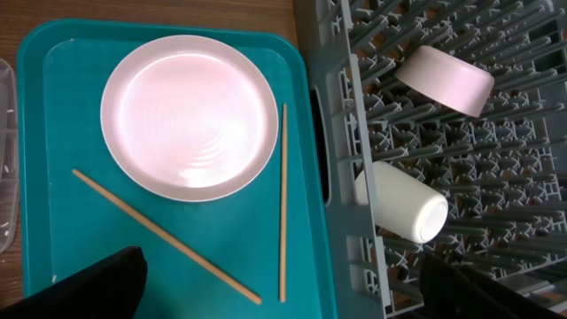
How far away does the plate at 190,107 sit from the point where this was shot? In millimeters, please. Approximately 330 millimeters.
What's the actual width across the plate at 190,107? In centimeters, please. Approximately 18.8 centimeters.
